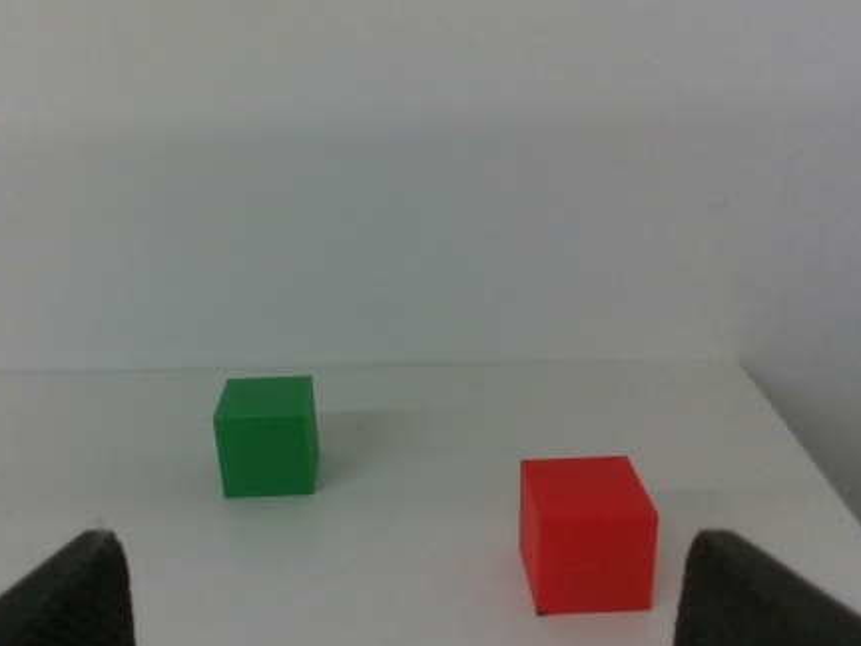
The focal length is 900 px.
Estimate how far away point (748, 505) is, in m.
0.472
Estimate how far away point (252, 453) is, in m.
0.487
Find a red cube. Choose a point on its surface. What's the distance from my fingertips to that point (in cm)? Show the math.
Where the fingertips would meet: pixel (407, 597), depth ≈ 11.9 cm
Red cube: pixel (588, 517), depth ≈ 37.5 cm
Forward = object depth - fingertip depth = 37.5 - 11.9 = 25.6 cm
Right of the fingertips ≈ 8.9 cm
Down from the fingertips ≈ 3.5 cm
Straight-line distance = sqrt(forward^2 + right^2 + down^2) = sqrt(25.6^2 + 8.9^2 + 3.5^2) = 27.3 cm
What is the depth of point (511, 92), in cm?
57.5
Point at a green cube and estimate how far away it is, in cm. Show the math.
Position in the image: (266, 411)
Edges: (262, 377), (270, 495)
Span in pixels = sqrt((270 - 262)^2 + (495 - 377)^2) = 118 px
Actual span ≈ 6.8 cm
Distance from the camera = focal length * actual span / span in pixels = 900 * 6.8 / 118 = 51.9 cm
